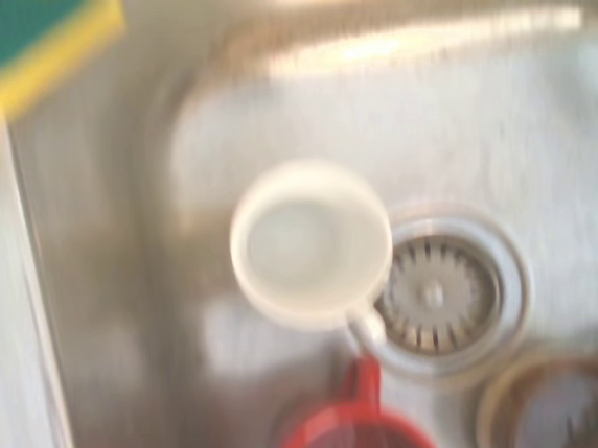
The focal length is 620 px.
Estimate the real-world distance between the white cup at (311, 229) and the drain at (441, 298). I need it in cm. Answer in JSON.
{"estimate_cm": 10.7}
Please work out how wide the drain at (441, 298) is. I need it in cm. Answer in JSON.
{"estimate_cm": 7.6}
